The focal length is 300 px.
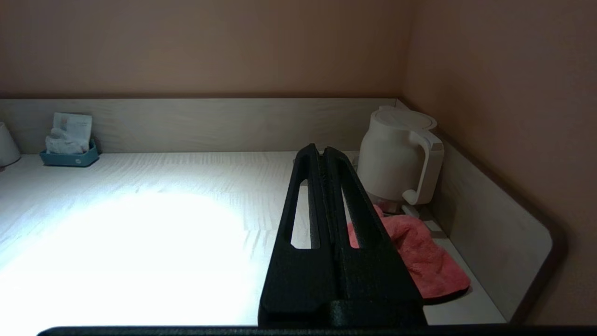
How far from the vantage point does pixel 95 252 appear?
1.657 ft

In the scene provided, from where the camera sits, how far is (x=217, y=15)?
0.678 metres

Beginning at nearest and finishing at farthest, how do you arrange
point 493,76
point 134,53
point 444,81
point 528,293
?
1. point 528,293
2. point 493,76
3. point 444,81
4. point 134,53

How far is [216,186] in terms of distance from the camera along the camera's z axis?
686mm

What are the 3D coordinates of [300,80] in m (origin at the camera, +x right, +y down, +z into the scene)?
(0.001, -0.227, 0.765)

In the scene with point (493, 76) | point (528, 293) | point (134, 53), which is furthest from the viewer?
point (134, 53)

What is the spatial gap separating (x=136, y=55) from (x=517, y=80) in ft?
2.526

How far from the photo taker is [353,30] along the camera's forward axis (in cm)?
70.7

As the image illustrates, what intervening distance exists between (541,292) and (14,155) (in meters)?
1.124

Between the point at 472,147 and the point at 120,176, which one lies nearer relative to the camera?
the point at 472,147

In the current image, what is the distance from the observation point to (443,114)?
0.586 m

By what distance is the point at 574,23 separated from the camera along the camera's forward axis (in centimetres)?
32.9

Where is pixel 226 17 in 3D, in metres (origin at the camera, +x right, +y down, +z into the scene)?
(-0.167, -0.346, 0.682)

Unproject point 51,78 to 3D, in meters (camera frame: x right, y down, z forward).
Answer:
(-0.613, -0.224, 0.734)

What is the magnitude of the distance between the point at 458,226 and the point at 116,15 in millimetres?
832

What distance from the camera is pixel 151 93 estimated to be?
2.506 feet

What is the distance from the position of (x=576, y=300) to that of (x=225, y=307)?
16.76 inches

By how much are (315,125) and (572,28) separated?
0.546 meters

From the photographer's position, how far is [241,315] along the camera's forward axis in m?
0.409

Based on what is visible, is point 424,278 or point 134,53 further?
point 134,53

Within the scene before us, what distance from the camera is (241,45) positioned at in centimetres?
71.5

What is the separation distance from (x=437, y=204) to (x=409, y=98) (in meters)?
0.294
